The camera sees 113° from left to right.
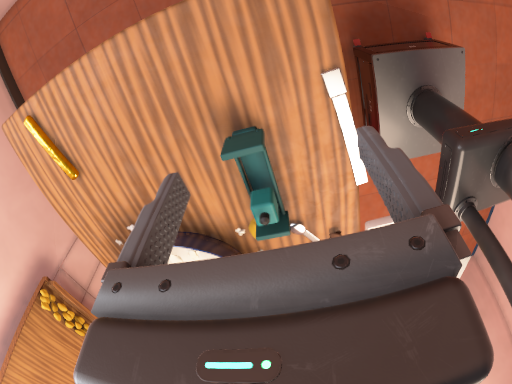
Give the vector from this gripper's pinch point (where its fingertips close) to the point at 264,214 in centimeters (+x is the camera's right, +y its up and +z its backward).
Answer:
(1.3, -6.9, -43.6)

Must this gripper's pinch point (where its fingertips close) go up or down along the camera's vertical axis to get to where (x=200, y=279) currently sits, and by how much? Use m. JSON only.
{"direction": "down", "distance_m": 0.042}

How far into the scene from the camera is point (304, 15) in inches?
16.57

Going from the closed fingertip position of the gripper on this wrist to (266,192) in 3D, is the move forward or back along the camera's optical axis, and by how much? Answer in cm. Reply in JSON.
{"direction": "forward", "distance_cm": 46.1}

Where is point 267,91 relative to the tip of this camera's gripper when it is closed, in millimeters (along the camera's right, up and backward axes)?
(18, 198, -372)

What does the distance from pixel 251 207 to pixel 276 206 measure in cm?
6.8

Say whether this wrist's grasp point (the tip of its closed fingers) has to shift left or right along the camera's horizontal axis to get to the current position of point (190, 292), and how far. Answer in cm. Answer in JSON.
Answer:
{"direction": "left", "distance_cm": 2.5}

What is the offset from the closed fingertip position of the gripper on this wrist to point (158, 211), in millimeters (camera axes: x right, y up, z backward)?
(-58, -28, 25)

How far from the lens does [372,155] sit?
11.7 centimetres

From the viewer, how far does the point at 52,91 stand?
0.505 meters

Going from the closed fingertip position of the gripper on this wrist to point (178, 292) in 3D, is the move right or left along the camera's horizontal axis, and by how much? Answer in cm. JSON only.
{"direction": "left", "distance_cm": 2.9}

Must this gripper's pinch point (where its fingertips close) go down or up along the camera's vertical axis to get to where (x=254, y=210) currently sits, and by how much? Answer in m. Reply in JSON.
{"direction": "down", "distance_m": 0.060}

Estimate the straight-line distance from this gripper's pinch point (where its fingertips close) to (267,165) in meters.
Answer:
0.450

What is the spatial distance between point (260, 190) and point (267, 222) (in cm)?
8.6

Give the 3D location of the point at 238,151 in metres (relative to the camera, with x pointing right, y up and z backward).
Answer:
(-0.035, 0.080, -0.506)

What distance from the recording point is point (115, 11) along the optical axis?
0.919 m

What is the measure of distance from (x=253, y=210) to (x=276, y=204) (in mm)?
69

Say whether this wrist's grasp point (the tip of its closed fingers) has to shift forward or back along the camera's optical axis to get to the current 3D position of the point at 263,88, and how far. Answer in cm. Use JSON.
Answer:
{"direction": "forward", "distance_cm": 36.8}

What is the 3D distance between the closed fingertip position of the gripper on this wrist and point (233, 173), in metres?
0.510

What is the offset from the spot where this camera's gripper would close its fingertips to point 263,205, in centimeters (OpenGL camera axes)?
(1.0, -4.8, -43.2)
